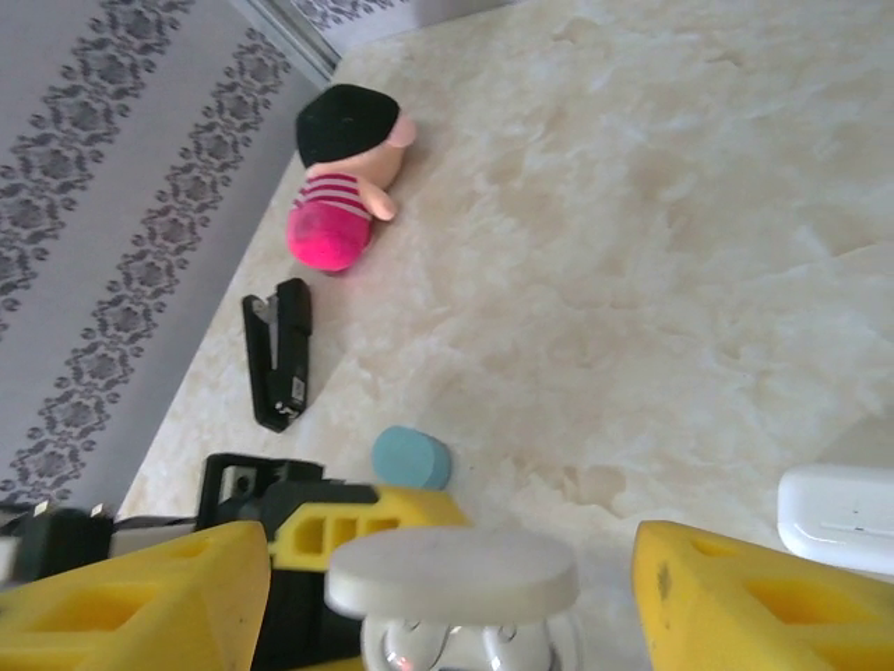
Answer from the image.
If the lid were nudged slightly to the left from the camera's view, would the lid and the black stapler end up further apart or closer together?
Closer together

If the lid and the black stapler were slid sideways until both sat on one line of sight from the camera, which would block the view of the other, the black stapler or the lid?
The lid

If the black stapler swapped spots with whatever lies at the centre of the frame, would the centre item head left or right?
Left

After a quarter turn clockwise of the image, which of the black stapler or the lid lies closer to the left edge?
The lid

